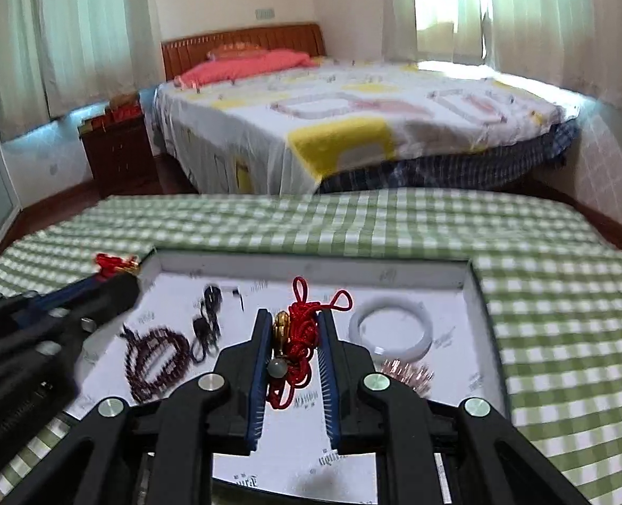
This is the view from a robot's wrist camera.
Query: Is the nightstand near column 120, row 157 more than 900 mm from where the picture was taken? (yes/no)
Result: yes
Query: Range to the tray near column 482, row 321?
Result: Roughly 231 mm.
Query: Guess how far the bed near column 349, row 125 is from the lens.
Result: The depth is 572 mm.
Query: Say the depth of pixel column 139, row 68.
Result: Roughly 1836 mm.
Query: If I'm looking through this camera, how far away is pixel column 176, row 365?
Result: It's 241 mm away.
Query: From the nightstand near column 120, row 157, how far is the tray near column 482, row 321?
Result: My estimate is 2224 mm.
